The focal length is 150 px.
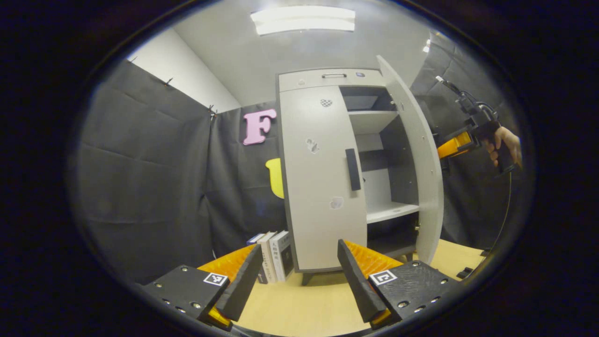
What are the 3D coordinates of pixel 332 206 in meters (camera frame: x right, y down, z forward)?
(0.110, 0.133, 0.467)

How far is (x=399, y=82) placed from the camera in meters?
0.38

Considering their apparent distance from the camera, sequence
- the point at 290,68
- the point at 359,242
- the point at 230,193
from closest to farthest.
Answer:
the point at 359,242 < the point at 230,193 < the point at 290,68

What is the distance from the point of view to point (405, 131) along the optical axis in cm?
46.9

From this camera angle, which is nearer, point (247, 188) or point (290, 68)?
point (247, 188)

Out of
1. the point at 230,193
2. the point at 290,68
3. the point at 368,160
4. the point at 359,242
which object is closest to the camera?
the point at 359,242

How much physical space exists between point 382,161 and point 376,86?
44.9 cm

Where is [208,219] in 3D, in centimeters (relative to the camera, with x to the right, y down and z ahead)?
(-68.0, 42.2, 93.1)

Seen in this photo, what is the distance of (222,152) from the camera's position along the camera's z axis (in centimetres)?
108.6

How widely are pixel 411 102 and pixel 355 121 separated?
0.922 ft

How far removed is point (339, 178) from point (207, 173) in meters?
1.02

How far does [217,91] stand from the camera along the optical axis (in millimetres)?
1797

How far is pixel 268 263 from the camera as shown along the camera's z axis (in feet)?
1.76

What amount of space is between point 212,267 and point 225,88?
2.85 metres

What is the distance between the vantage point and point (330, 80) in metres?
0.54

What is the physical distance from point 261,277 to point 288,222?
401 millimetres

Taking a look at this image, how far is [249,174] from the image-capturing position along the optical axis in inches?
42.15

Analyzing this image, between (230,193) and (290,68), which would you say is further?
(290,68)

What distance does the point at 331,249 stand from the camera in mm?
450

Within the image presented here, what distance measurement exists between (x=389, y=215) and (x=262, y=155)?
0.94 m

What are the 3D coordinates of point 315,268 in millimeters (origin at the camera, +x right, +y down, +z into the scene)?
(62, 422, 453)

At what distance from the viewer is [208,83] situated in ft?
5.02

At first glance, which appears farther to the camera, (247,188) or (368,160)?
(247,188)
